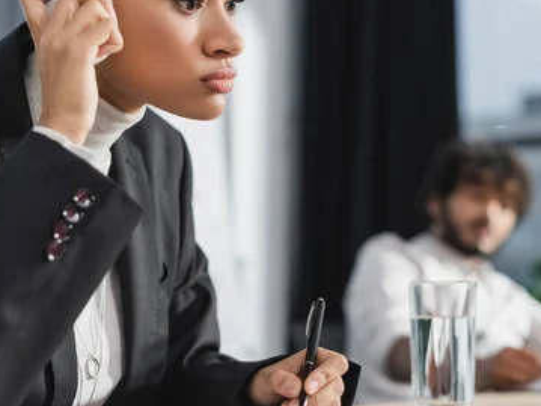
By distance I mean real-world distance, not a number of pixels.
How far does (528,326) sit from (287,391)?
2.17 meters

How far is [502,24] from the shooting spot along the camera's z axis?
4766mm

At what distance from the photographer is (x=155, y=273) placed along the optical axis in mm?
1452

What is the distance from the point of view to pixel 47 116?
1123 millimetres

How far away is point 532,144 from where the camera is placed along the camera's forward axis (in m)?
4.73

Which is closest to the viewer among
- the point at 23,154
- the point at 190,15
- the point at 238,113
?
the point at 23,154

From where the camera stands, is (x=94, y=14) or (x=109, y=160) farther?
(x=109, y=160)

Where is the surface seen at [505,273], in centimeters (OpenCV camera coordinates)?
(98, 29, 478)

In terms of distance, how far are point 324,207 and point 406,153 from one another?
440mm

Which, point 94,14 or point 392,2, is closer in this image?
point 94,14

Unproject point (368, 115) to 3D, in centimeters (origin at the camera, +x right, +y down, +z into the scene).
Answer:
(41, -37, 483)

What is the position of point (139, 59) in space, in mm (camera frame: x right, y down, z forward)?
(-153, -168, 1358)

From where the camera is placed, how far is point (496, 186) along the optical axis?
3.42m

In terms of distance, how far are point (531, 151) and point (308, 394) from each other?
11.9 ft

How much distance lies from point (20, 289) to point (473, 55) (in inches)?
158

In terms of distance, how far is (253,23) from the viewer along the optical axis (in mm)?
4799

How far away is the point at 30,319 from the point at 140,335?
386 millimetres

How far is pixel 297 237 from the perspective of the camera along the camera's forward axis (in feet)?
16.4

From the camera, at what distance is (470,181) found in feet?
11.3

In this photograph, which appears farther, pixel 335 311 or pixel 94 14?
pixel 335 311

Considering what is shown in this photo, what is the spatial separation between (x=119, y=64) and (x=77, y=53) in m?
0.21

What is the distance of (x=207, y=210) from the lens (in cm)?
413

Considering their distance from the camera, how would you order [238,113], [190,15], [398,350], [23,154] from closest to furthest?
[23,154] < [190,15] < [398,350] < [238,113]
